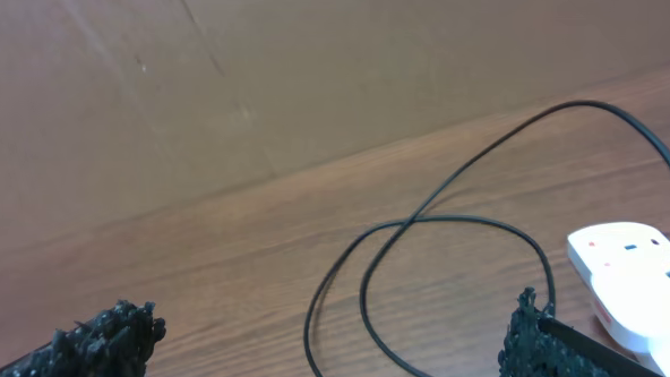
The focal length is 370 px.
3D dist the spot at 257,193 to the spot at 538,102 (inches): 17
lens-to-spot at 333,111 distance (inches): 21
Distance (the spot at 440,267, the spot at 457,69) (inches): 11
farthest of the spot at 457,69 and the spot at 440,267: spot at 457,69
